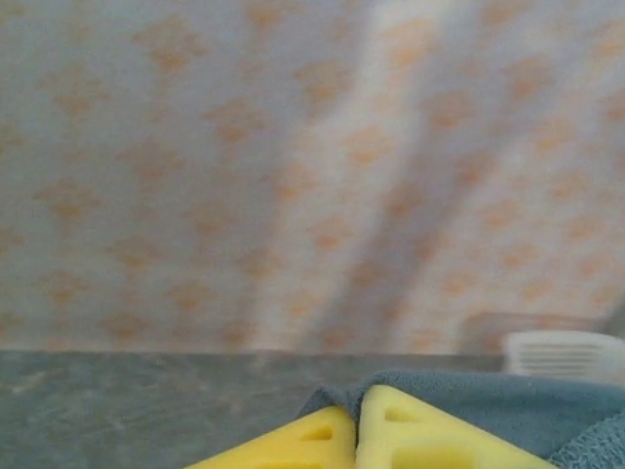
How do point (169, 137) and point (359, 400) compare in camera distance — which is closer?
point (359, 400)

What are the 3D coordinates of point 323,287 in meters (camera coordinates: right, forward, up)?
(0.015, 0.714, -0.069)

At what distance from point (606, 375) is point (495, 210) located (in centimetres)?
41.2

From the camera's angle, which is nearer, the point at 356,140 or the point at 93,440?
the point at 356,140

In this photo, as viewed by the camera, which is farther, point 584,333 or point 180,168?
point 584,333

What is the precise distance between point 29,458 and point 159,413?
0.135 m

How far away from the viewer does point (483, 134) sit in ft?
1.949

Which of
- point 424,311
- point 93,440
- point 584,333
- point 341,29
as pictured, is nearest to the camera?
point 341,29

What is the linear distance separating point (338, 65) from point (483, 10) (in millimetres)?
147

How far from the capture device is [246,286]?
686 mm

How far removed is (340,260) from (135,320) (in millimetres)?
263

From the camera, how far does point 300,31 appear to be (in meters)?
0.482

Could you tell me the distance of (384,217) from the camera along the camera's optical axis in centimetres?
65.1

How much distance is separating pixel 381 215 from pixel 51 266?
37.3 centimetres

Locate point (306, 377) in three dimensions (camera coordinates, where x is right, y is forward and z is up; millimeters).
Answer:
(-7, 758, -197)

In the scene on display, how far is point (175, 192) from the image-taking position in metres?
0.576

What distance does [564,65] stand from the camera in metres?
0.551

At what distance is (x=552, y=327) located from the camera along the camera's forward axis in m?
0.888

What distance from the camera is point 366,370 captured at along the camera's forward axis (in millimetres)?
798

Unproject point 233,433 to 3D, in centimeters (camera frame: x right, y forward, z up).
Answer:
(-9.3, 66.4, -23.9)

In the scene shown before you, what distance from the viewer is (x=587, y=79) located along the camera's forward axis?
1.860ft

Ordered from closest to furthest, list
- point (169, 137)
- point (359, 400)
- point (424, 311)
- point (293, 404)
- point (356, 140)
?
point (359, 400)
point (169, 137)
point (356, 140)
point (293, 404)
point (424, 311)

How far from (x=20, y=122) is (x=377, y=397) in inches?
19.91
